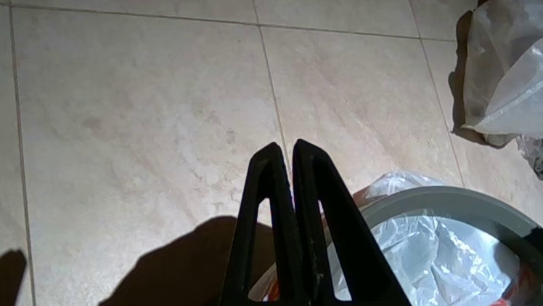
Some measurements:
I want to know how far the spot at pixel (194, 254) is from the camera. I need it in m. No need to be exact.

Around 0.51 meters

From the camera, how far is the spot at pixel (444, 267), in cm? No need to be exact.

Around 27 centimeters

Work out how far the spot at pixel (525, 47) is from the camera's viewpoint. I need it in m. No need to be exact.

Around 0.70 meters

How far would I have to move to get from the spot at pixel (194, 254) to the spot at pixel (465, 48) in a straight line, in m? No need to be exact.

Around 0.60 meters

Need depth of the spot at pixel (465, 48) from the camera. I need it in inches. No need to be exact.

Around 33 inches

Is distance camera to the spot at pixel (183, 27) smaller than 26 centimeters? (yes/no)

No

